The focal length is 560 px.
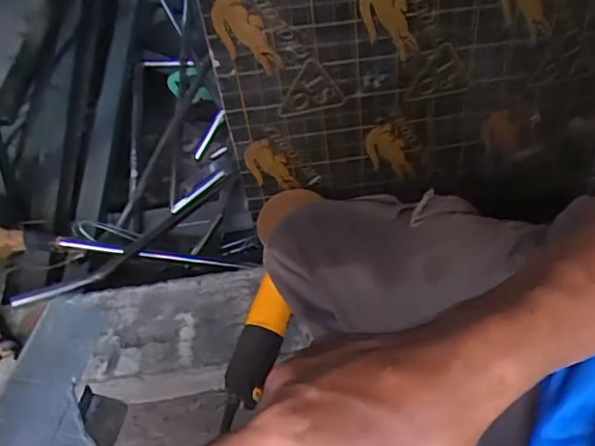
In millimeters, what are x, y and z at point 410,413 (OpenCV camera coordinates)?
(43, 71, 205)

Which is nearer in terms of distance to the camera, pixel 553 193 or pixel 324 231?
pixel 324 231

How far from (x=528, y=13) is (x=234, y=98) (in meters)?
0.387

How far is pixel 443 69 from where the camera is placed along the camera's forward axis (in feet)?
2.394

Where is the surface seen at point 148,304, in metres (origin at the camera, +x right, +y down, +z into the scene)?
(-0.213, 0.119, 0.835)

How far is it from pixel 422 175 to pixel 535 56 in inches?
9.03

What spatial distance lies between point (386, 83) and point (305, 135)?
0.132m

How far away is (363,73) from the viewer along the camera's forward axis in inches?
28.65

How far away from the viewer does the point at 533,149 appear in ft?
2.715

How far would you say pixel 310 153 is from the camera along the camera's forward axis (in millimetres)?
805

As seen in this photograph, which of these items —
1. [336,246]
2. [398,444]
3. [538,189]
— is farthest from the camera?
[538,189]

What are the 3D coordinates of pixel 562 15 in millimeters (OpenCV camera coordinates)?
(336, -263, 688)

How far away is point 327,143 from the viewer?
796 mm

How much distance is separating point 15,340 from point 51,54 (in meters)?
0.835

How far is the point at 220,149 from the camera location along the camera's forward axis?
140.5 centimetres

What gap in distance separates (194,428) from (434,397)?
0.682 m

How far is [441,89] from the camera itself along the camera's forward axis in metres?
0.750

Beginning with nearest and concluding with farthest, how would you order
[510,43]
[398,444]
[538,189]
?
[398,444]
[510,43]
[538,189]

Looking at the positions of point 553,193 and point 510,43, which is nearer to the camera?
point 510,43

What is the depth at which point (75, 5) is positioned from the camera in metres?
1.307

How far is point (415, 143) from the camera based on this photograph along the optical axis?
0.806 meters

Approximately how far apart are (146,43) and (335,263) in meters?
1.084

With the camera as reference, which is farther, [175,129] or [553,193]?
[175,129]
